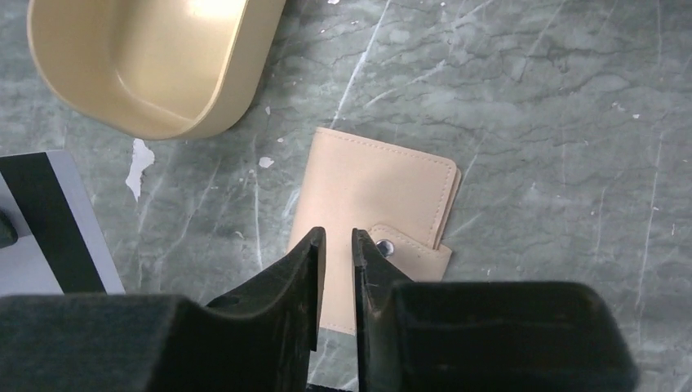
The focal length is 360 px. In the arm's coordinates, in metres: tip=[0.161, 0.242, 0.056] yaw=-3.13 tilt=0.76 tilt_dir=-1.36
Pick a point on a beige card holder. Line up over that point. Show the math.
Beige card holder: pixel (380, 187)
Where the gripper would land: (358, 217)
Error right in the image ≈ 0.012 m
Error up in the image ≈ 0.017 m
Image right, in the arm's axes = (cos(yaw), sin(yaw)) = (cos(-3.13), sin(-3.13)) = (-1.000, -0.012)
Image up, in the arm's axes = (-sin(yaw), cos(yaw)) = (0.012, -1.000)
Move = error right × image right + error up × image up = 0.012 × (-1.000, -0.012) + 0.017 × (0.012, -1.000) = (-0.012, -0.017) m
Goal = tip + move = (0.161, 0.242) + (-0.012, -0.017) = (0.149, 0.225) m
Length of the move = √((-0.012)² + (-0.017)²) = 0.021 m
Lined up already (within 0.02 m)? 0.021 ≥ 0.02, so no
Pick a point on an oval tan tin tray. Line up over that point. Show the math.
Oval tan tin tray: pixel (152, 63)
Where the gripper would land: (358, 217)
Error right in the image ≈ -0.120 m
Error up in the image ≈ 0.086 m
Image right, in the arm's axes = (cos(yaw), sin(yaw)) = (cos(-3.13), sin(-3.13)) = (-1.000, -0.012)
Image up, in the arm's axes = (-sin(yaw), cos(yaw)) = (0.012, -1.000)
Move = error right × image right + error up × image up = -0.120 × (-1.000, -0.012) + 0.086 × (0.012, -1.000) = (0.121, -0.085) m
Goal = tip + move = (0.161, 0.242) + (0.121, -0.085) = (0.282, 0.157) m
Length of the move = √(0.121² + (-0.085)²) = 0.148 m
Lined up already (within 0.02 m)? 0.148 ≥ 0.02, so no
